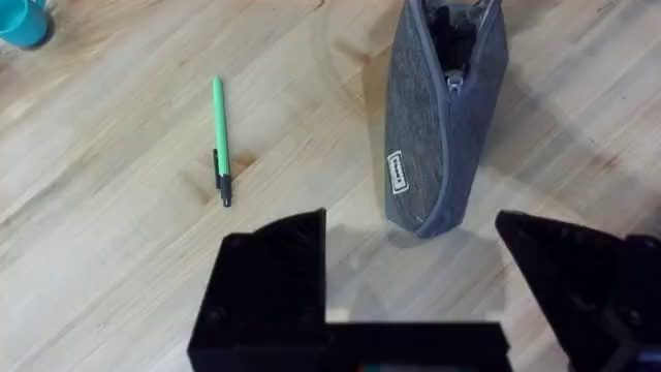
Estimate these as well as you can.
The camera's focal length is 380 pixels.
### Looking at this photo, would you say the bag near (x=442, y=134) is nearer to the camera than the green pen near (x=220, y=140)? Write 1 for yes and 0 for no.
1

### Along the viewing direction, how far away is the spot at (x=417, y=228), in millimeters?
334

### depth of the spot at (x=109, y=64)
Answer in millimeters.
434

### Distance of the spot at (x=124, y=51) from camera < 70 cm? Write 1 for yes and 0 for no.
1

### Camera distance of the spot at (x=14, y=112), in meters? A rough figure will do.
0.43

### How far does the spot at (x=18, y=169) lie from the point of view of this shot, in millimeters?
417

